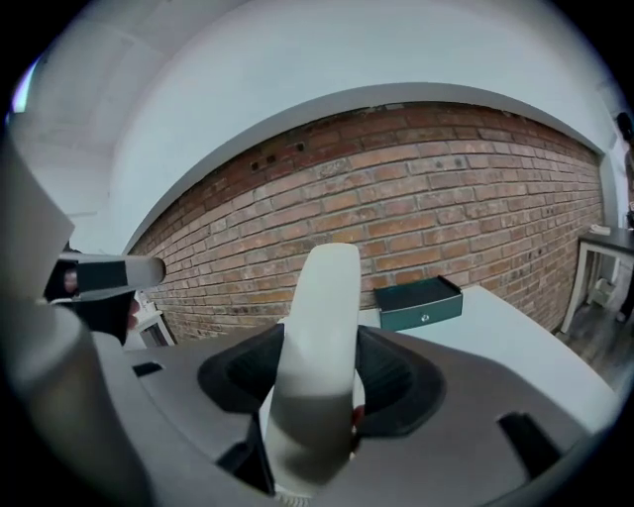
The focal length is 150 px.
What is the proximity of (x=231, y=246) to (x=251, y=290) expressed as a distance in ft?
0.717

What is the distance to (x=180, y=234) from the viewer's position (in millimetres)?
692

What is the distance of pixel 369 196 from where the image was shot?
0.457m

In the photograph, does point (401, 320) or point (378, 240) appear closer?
point (401, 320)

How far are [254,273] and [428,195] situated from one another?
0.723 meters

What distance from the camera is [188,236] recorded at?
2.214 feet

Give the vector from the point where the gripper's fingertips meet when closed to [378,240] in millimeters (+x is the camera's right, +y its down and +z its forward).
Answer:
(203, -97, 369)

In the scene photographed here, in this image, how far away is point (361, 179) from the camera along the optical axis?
0.453 m

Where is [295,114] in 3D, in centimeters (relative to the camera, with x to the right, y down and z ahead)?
(-7.3, -42.1, 35.3)

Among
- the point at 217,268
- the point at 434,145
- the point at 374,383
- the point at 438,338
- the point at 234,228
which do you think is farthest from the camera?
the point at 217,268

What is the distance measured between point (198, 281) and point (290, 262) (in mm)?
617

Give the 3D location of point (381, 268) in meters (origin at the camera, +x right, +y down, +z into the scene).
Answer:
(0.212, 0.053, 0.489)

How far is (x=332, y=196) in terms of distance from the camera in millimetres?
485

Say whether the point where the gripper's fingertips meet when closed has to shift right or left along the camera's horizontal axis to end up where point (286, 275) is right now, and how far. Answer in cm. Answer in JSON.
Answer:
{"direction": "left", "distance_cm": 12.1}

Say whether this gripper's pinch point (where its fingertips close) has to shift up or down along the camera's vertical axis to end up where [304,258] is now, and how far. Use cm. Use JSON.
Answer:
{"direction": "up", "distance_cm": 3.3}

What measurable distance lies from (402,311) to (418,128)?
0.601 metres

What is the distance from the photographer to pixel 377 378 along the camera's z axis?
6.4cm

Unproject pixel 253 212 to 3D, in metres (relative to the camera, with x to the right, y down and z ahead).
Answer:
(-0.265, -0.164, 0.557)

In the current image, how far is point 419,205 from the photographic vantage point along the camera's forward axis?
0.426 metres

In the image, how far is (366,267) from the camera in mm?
501

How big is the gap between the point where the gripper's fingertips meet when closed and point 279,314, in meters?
0.578

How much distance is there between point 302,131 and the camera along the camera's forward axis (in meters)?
0.457

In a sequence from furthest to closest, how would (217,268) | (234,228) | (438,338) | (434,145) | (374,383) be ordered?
(217,268)
(234,228)
(434,145)
(438,338)
(374,383)

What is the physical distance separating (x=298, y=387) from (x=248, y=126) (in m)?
0.588

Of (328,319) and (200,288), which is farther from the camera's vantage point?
(200,288)

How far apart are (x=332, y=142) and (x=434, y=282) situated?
0.587 meters

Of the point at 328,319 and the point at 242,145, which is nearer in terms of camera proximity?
the point at 328,319
